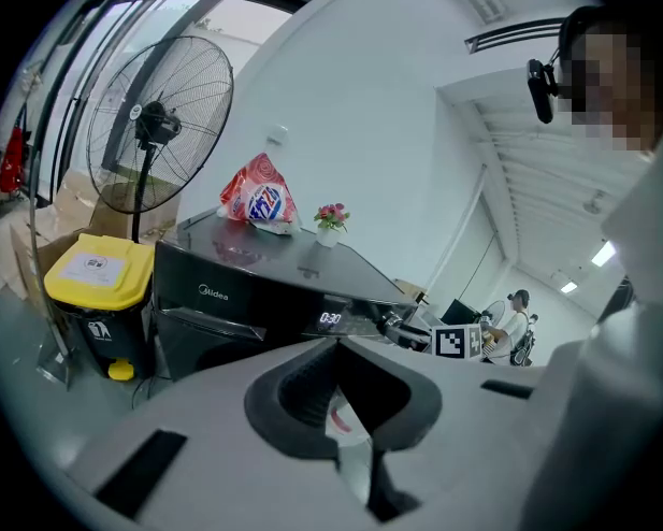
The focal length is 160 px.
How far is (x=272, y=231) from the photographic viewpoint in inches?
16.88

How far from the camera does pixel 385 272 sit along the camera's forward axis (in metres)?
1.40

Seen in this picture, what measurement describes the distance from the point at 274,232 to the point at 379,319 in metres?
0.35

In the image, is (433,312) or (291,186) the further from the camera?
(433,312)

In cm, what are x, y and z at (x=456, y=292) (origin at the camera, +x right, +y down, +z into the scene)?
(223.4, 51.1, 247.3)

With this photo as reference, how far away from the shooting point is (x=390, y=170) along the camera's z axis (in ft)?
3.29

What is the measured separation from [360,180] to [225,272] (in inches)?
39.84

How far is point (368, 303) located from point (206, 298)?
28.5cm

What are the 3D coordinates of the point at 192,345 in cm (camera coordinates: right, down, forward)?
(-24.9, 14.7, 22.5)

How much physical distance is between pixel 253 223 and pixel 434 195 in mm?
1496

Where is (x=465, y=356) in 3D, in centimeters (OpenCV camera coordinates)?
(21.9, 15.2, 20.1)

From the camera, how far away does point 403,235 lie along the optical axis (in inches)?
51.07

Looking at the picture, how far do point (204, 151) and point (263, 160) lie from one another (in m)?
0.29

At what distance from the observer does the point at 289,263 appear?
0.31 m

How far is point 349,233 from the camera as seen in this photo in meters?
1.12

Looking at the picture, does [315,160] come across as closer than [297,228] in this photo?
No

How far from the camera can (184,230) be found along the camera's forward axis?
0.710 feet

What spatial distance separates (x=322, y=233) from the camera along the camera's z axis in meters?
0.56

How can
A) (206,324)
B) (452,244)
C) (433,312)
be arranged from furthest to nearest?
(433,312) → (452,244) → (206,324)

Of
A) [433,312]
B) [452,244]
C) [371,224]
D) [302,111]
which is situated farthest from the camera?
[433,312]

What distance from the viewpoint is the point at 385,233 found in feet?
4.00

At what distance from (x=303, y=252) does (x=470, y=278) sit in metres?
3.44

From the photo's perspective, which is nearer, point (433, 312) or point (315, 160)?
point (315, 160)
